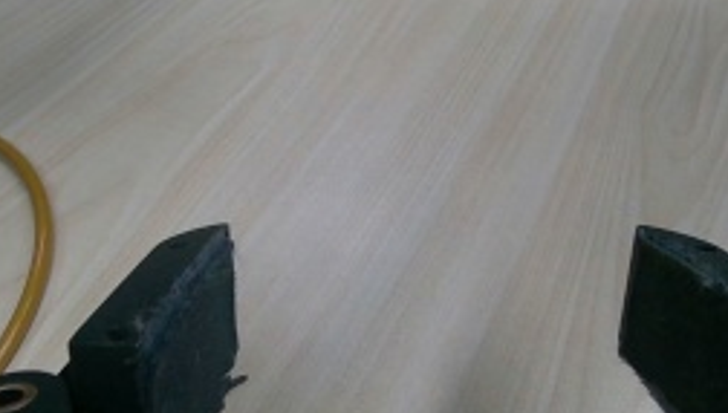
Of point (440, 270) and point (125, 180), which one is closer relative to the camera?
point (440, 270)

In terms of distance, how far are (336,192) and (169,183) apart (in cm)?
5.8

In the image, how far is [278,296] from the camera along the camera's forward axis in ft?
0.619

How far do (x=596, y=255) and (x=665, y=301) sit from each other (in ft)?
0.360

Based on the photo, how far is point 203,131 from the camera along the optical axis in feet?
0.770

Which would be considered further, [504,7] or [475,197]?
[504,7]

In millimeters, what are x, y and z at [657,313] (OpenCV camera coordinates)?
(44, 16, 92)

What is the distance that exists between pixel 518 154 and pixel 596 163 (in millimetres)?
28

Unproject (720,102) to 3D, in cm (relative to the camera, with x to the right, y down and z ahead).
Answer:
(13.9, -4.0, 24.1)

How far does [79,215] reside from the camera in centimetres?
21.0

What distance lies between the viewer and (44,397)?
0.067 m

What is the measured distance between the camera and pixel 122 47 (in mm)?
267

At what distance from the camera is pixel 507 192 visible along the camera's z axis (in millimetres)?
214

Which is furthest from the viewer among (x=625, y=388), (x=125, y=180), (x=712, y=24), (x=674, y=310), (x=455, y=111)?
(x=712, y=24)

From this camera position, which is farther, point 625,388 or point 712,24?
point 712,24

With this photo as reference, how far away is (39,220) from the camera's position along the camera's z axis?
0.204 m

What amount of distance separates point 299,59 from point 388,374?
143mm

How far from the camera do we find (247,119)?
238 mm

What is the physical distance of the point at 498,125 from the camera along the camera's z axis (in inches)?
9.23

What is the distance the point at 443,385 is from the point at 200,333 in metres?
0.099

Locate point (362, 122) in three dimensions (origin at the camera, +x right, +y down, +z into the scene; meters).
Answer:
(0.000, -0.031, 0.237)

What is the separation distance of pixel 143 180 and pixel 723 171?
0.204 metres

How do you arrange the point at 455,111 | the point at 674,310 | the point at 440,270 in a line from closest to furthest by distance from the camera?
the point at 674,310, the point at 440,270, the point at 455,111
